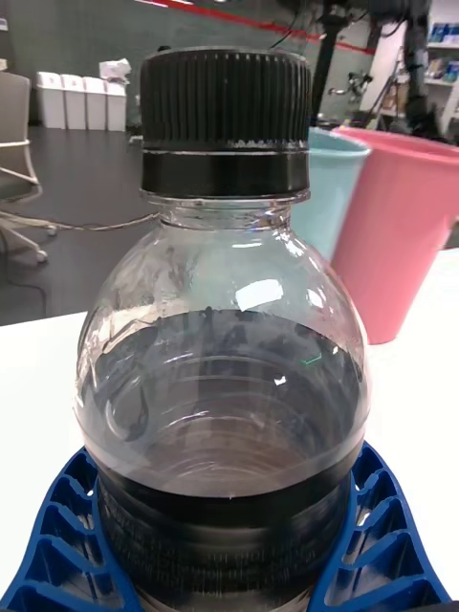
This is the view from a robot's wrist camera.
- From the camera, how far is pixel (119, 167)?
- ~4275 millimeters
- How far is pixel (22, 470) from where the picture was taken?
- ~267 millimeters
- how far behind pixel (37, 505), depth-wise, is pixel (406, 215)?
- ~122 millimeters
- how far is it pixel (395, 403) to pixel (42, 400)
- ~335 millimeters
- What distance separates pixel (395, 403) from the camera?
- ~377 millimeters
